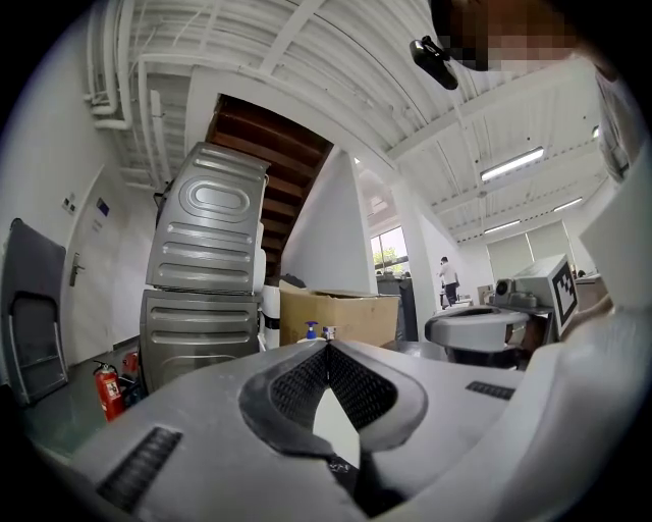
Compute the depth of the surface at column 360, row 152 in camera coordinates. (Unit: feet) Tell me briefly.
Estimated at 5.1 feet.
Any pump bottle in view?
Yes.
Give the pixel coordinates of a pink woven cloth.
I don't see a pink woven cloth.
